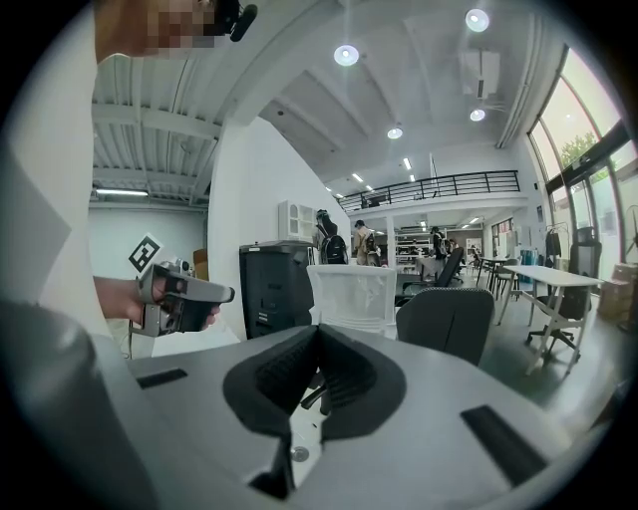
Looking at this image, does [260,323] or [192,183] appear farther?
[192,183]

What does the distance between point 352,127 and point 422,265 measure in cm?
490.5

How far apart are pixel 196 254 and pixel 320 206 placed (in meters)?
2.697

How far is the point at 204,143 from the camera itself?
1561mm

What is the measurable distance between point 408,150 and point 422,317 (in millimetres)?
6038

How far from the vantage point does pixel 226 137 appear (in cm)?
106.9

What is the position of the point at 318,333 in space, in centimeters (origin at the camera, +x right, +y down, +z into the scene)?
(0.0, 6.0, 10.3)

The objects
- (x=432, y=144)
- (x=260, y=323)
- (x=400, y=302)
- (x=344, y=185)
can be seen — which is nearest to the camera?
(x=400, y=302)

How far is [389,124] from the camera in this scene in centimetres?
373.7

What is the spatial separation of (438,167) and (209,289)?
6.448m

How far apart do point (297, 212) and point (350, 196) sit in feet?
12.996

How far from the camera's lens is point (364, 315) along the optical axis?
2.343ft

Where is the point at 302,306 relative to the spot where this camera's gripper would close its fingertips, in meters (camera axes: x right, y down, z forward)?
(-0.119, 0.389, 1.070)

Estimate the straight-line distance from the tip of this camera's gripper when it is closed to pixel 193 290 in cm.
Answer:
18.6

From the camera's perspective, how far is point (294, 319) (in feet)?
3.607

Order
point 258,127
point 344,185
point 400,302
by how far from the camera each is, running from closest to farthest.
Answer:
point 400,302 → point 258,127 → point 344,185

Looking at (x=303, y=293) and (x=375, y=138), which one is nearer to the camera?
(x=303, y=293)

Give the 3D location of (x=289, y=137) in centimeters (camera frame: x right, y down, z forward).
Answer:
(-101.7, -408.9, 457.1)

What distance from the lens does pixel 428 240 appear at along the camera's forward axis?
14.829ft

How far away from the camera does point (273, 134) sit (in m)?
2.498

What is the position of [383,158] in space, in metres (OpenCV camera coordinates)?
(2.400, -3.433, 4.754)

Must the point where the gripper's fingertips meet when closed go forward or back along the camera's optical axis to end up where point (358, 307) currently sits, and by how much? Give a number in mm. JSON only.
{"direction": "forward", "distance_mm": 607}

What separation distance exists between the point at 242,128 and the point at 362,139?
505.1cm

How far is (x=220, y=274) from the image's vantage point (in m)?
1.122

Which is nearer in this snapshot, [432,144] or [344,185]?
[432,144]

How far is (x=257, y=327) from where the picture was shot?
3.939 ft

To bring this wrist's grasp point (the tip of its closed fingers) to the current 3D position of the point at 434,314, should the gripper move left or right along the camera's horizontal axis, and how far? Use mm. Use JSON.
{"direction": "right", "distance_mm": 445}
